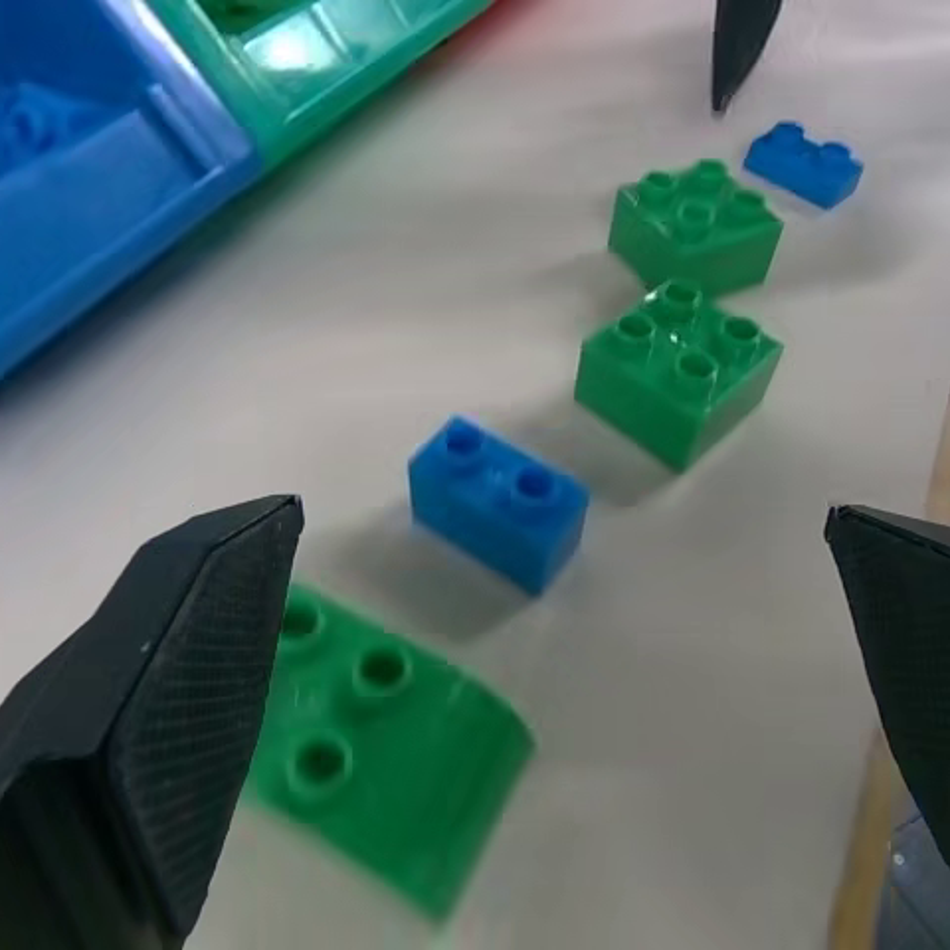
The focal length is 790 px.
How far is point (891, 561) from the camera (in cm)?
8.9
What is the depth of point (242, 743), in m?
0.08
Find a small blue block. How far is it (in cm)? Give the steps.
Position in the image: (485, 495)
Edges: (418, 453), (574, 549)
Apparent span = sqrt((574 - 418)^2 + (549 - 453)^2) = 183 px
Real span ≈ 3.5 cm
Depth = focal length * real span / apparent span = 790 * 3.5 / 183 = 15.1 cm
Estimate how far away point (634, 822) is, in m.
0.12
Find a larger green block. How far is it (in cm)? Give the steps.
Position in the image: (689, 226)
Edges: (614, 215), (779, 237)
Apparent span = sqrt((779 - 614)^2 + (237 - 215)^2) = 166 px
Real span ≈ 4.4 cm
Depth = focal length * real span / apparent span = 790 * 4.4 / 166 = 20.9 cm
